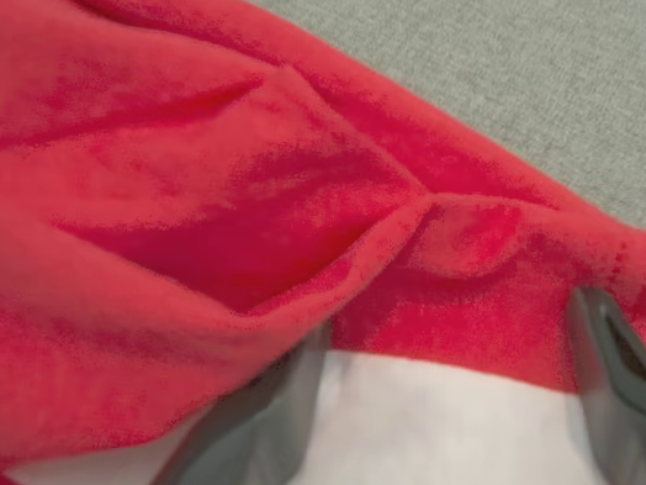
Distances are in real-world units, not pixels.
Prompt: The spot at pixel 292,295 is how far from the spot at pixel 305,312?
Response: 0.006 meters

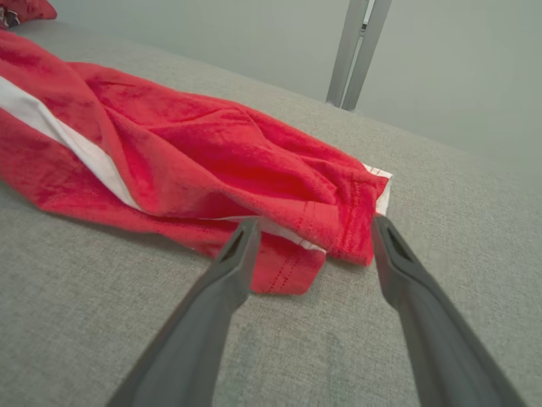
Prompt: The spot at pixel 232,278 is how far from the spot at pixel 38,110?
Response: 0.172 meters

